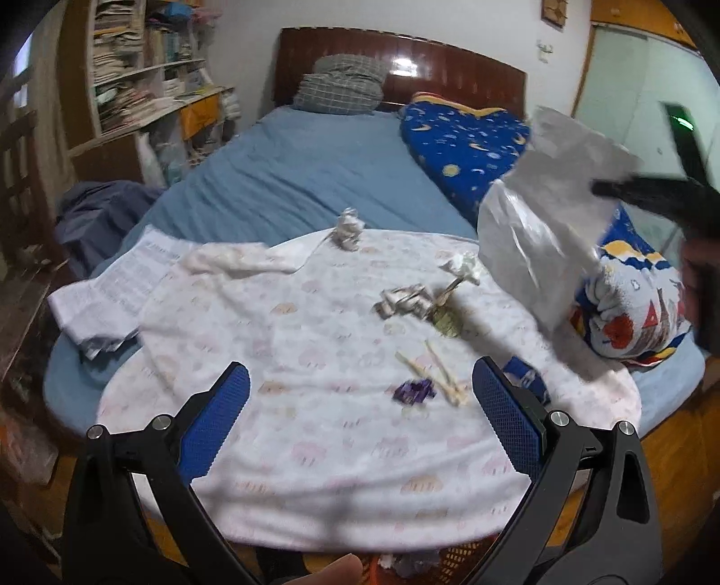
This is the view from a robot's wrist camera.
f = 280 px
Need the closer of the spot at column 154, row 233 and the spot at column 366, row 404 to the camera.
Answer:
spot at column 366, row 404
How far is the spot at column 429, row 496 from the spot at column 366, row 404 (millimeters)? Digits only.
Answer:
125
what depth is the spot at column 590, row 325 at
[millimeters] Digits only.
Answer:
339
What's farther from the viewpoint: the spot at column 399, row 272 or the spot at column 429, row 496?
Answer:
spot at column 399, row 272
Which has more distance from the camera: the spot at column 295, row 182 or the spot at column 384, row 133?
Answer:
spot at column 384, row 133
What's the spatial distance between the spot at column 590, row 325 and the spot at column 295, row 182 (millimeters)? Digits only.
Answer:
718
